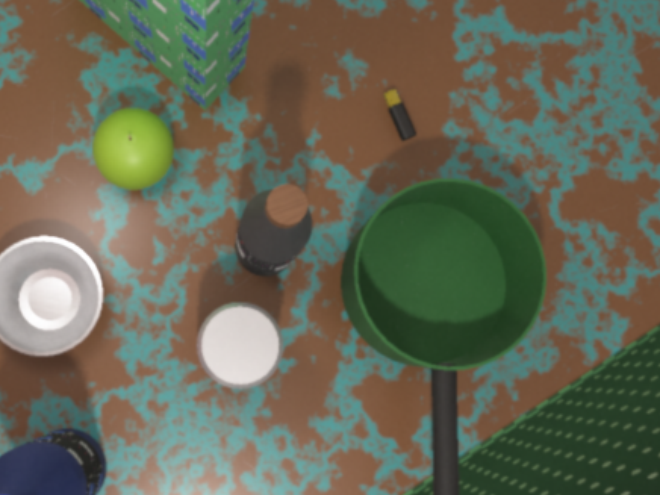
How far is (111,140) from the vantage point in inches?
31.80

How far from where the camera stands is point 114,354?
2.785ft

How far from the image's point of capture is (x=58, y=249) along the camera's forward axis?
830mm

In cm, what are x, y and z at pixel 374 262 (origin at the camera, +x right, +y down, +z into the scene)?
(4.3, 1.5, 89.3)

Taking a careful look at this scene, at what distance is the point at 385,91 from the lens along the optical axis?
3.023 ft

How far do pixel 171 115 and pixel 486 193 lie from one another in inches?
12.32

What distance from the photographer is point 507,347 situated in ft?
2.66

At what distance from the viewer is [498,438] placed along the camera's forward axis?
1.73m

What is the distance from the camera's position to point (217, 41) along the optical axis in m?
0.73

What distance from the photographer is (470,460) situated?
1.69 meters

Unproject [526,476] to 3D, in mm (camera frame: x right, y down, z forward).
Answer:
(302, 356, 1433)
